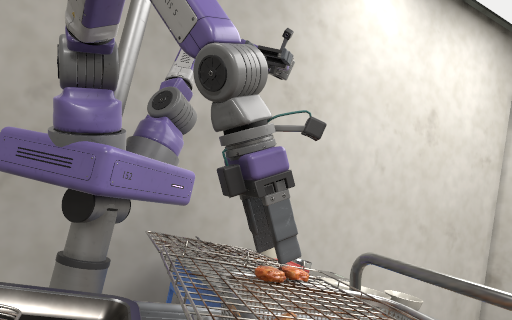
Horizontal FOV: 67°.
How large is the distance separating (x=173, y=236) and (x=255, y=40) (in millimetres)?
1352

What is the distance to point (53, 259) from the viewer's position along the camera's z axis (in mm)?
1538

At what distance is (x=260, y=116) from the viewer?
458mm

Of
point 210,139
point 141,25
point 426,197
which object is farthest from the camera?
point 426,197

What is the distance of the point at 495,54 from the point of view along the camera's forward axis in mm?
2794

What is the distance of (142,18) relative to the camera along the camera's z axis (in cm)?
99.0

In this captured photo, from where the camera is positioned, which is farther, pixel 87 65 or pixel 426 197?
pixel 426 197

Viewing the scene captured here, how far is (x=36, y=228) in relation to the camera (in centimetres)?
151.3

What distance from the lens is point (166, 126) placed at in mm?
1036

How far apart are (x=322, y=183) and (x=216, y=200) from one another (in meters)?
0.622

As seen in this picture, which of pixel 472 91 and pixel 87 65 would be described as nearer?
pixel 87 65

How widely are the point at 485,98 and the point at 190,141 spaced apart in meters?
2.190

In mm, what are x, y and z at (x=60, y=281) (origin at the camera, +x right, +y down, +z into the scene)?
(-442, 274, 869)

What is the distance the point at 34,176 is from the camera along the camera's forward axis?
2.554ft

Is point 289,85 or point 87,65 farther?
point 289,85

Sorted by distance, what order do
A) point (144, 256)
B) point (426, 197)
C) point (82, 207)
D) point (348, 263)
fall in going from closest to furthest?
point (82, 207)
point (144, 256)
point (348, 263)
point (426, 197)

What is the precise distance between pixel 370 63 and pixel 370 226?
961mm

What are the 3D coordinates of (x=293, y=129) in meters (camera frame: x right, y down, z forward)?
(0.047, -0.038, 0.482)

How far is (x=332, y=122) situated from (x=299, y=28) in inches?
21.17

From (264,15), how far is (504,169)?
2.115 m

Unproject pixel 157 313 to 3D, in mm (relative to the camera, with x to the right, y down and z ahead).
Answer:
(-141, 220, 552)

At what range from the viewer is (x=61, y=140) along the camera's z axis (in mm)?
763

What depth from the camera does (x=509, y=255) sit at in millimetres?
2631
